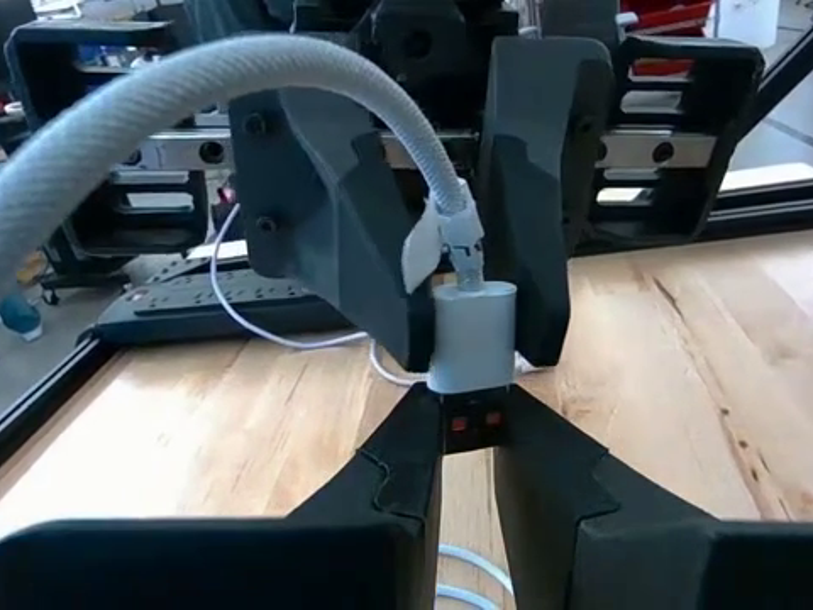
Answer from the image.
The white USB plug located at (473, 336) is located 1.2 inches from the end effector's fingertips.
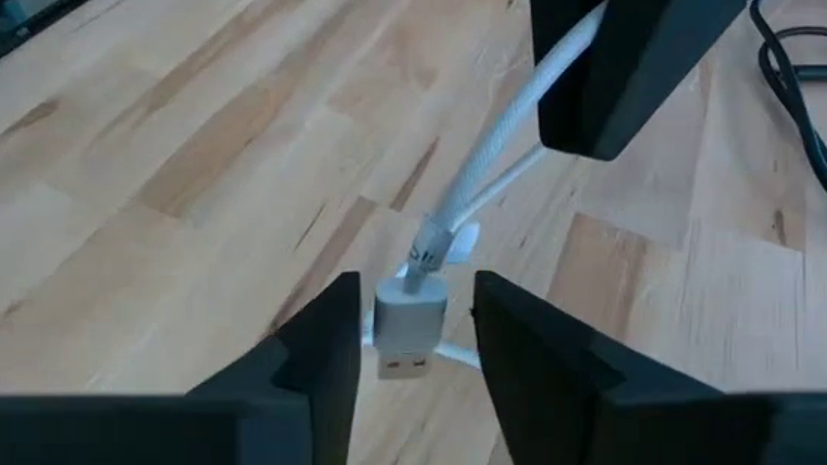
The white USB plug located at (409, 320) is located 0.5 inches from the end effector's fingertips.
